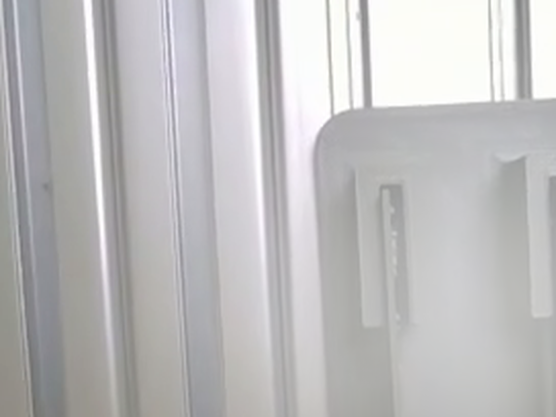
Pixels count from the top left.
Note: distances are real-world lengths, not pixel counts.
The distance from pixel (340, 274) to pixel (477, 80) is 59 millimeters.
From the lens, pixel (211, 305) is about 205 millimeters away.
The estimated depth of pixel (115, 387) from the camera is 205 millimeters.
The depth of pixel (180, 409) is 203 millimeters.
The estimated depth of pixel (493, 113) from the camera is 192 millimeters.
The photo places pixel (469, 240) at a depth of 191 millimeters.
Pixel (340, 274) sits 197 millimeters from the camera.
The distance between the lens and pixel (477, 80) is 200 millimeters.
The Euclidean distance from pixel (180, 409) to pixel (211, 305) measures 28 millimeters.
